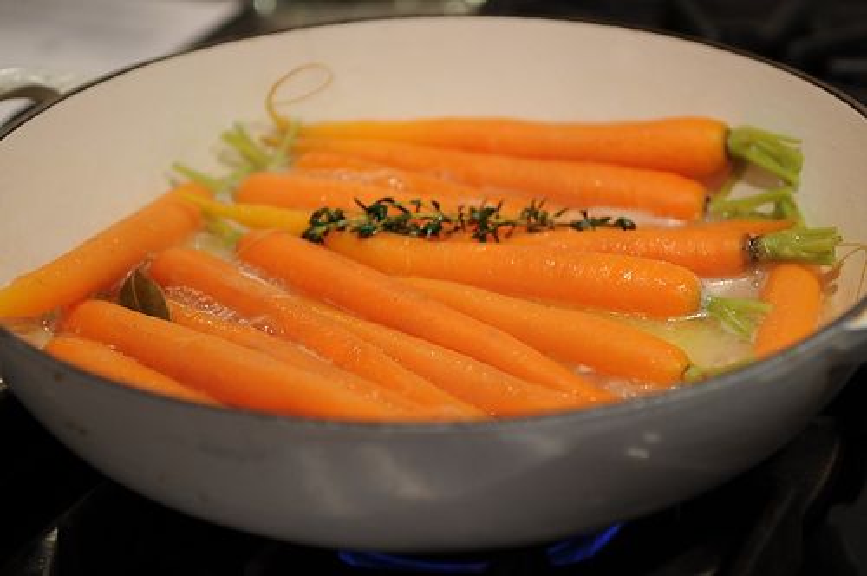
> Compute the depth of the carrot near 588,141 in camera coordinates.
About 53.6 centimetres
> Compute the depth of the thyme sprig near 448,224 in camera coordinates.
About 49.4 centimetres
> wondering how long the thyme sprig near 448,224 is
About 10.2 centimetres
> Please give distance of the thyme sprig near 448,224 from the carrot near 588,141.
About 7.2 centimetres
